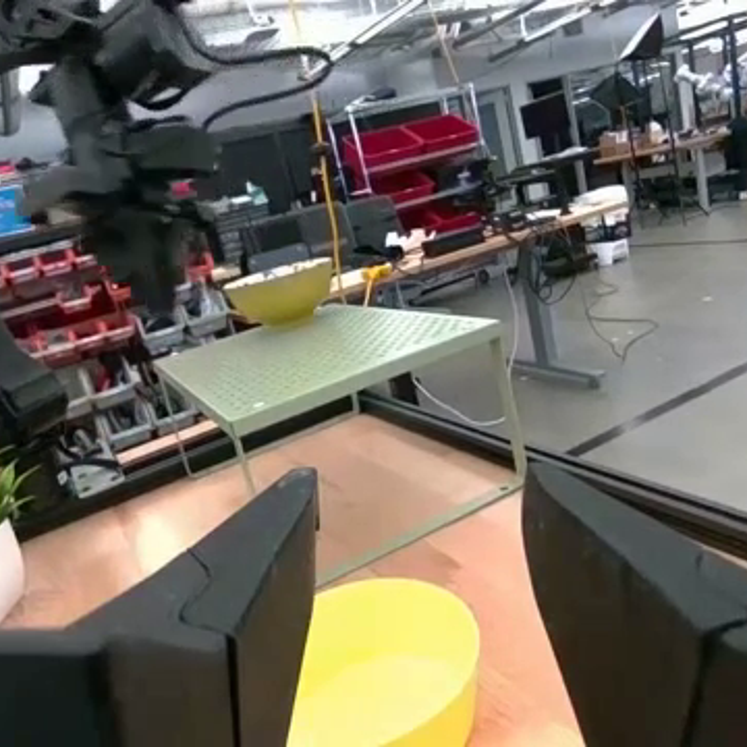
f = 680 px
> Can you tell me the distance from the gripper's fingers to the yellow bowl at [384, 662]?
About 0.291 m.
